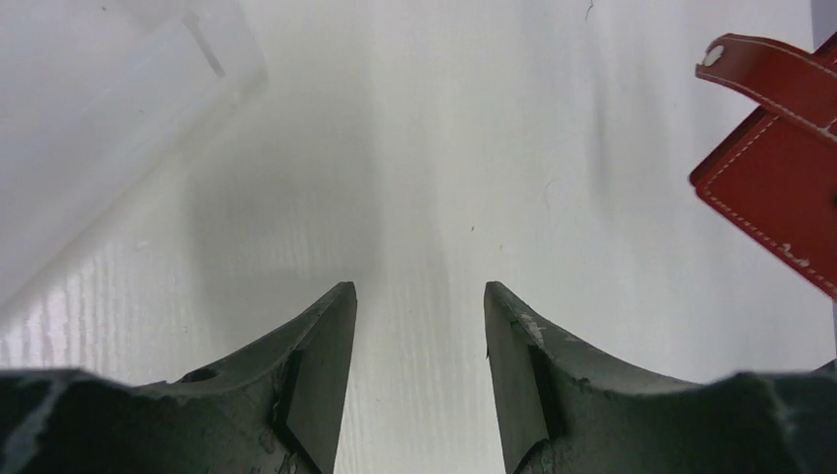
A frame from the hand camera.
What's the forward offset of the wallet near column 765, row 178 from the fingertips along the tool axis?
A. 4.7 centimeters
B. 7.8 centimeters
C. 2.8 centimeters
D. 12.9 centimeters
A.
need to line the fingers up with the wallet near column 765, row 178, which way, left or right?
A. right
B. left
A.
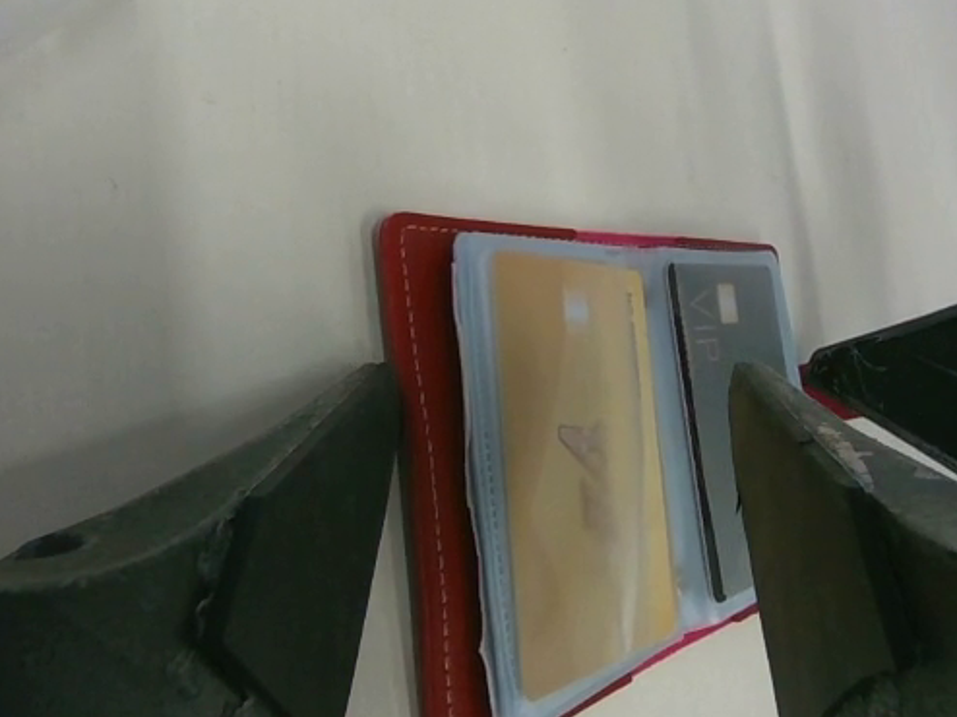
What's the forward offset of the dark VIP card near column 725, row 305 from the fingertips along the tool axis?
A. 2.8 centimeters
B. 13.0 centimeters
C. 6.1 centimeters
D. 27.7 centimeters
C.
need to line the fingers up with the card holder near column 611, row 564, which way, left or right?
A. right
B. left
A.
